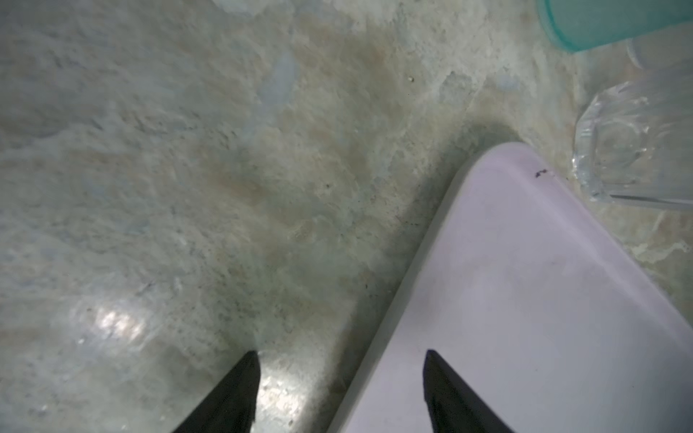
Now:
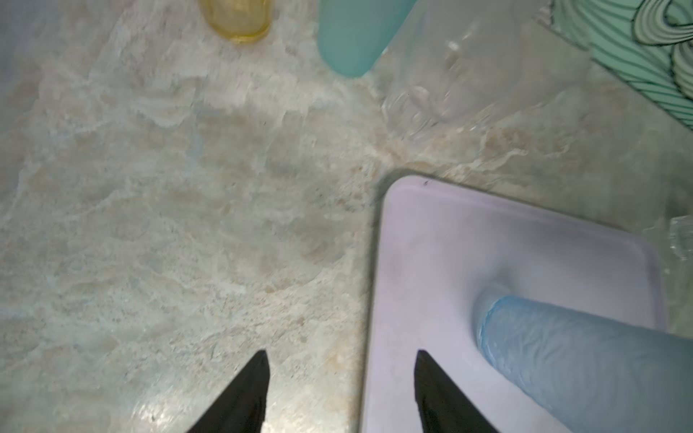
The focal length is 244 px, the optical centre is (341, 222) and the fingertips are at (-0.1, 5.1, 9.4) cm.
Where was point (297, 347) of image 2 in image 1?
out of view
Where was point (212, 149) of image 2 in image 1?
[307, 99]
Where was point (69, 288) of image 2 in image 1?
out of view
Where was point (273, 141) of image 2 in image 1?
[415, 122]
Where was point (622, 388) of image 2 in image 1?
out of view
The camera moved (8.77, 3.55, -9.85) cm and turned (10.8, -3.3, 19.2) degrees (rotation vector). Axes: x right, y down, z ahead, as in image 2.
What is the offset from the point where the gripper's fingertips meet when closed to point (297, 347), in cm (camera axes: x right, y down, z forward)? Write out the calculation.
In image 1: out of view, so can't triangulate
Depth ≈ 19.2 cm
Right of the camera ≈ -3.5 cm
Down from the camera ≈ 9.2 cm
From the fingertips = (right, down, depth) − fingertips = (-3.5, 9.2, 19.2) − (-0.1, 5.1, 9.4) = (-3.4, 4.1, 9.8) cm
Would closing now pinch that exact spot? no
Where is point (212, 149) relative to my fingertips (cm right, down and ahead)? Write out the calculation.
In image 1: (307, 99)
Lens distortion: small
With the camera's turn undone = (307, 99) rotated by (-10.8, 3.3, -19.2) degrees = (295, 166)
Disparity in x = 295 − 212 = 83 px
Pixels from centre = 295 − 341 = -46 px
Depth = (focal length × move right − pixels from centre × move ahead) ÷ disparity = (244 × 8.77 − (-46) × (-9.85)) ÷ 83 = (2139.88 − 453.1) ÷ 83 = 1686.78 ÷ 83 = 20.3 cm
Right of the camera ≈ -10.8 cm
Down from the camera ≈ -5.7 cm
From the fingertips = (right, down, depth) − fingertips = (-10.8, -5.7, 20.3) − (-0.1, 5.1, 9.4) = (-10.7, -10.8, 10.9) cm
Would closing now pinch that exact spot? no
